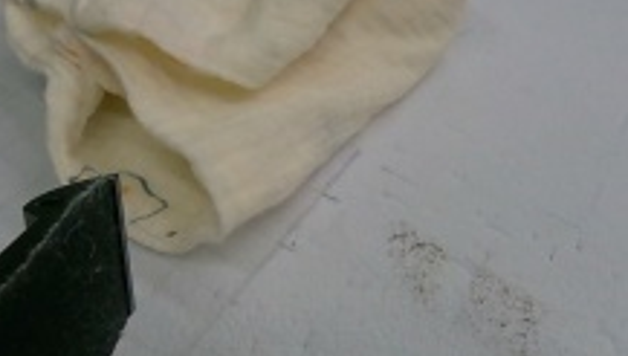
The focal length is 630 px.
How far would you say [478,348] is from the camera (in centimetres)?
16.8

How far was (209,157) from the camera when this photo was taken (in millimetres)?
183

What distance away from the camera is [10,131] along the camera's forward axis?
0.217 m

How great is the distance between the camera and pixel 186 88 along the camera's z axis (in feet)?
0.666

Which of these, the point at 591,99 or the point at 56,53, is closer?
the point at 56,53

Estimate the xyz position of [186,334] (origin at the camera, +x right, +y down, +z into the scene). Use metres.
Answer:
(-0.034, 0.042, 0.168)

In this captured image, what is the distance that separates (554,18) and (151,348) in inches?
8.65

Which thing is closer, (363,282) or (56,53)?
(363,282)

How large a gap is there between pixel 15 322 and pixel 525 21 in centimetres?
25.6

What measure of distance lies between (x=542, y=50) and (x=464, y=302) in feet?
0.436

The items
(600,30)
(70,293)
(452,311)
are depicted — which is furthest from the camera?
(600,30)

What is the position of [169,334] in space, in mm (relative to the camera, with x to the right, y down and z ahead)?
(-38, 42, 168)

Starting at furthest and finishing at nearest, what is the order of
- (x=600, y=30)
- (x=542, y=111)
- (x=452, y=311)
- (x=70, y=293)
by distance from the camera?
(x=600, y=30) > (x=542, y=111) > (x=452, y=311) > (x=70, y=293)

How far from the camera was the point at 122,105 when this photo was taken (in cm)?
22.2

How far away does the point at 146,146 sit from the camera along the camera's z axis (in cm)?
21.2

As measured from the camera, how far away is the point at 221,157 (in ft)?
0.608

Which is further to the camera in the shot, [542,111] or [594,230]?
[542,111]

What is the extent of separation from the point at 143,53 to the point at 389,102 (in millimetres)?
90

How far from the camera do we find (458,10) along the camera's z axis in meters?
0.251

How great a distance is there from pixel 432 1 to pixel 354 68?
0.042m

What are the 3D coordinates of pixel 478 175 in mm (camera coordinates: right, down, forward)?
(56, -1, 212)

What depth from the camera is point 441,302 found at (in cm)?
17.7
